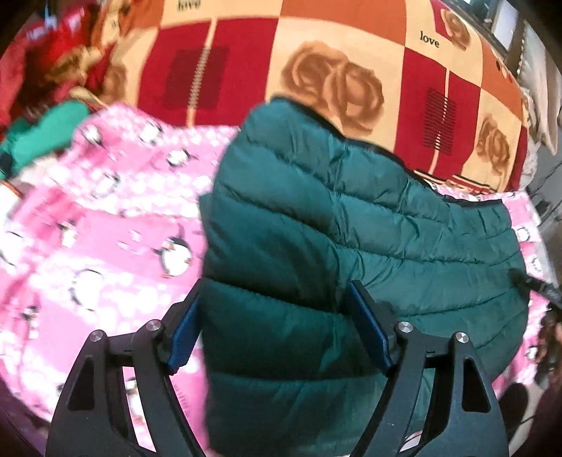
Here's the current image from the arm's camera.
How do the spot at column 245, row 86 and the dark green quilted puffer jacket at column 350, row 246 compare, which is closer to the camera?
the dark green quilted puffer jacket at column 350, row 246
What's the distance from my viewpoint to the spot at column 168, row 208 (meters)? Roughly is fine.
0.22m
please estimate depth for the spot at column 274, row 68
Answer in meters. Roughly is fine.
0.31m
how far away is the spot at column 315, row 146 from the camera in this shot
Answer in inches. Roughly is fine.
5in
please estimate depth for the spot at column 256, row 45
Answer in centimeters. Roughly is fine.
29cm
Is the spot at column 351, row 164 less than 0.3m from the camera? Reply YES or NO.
YES
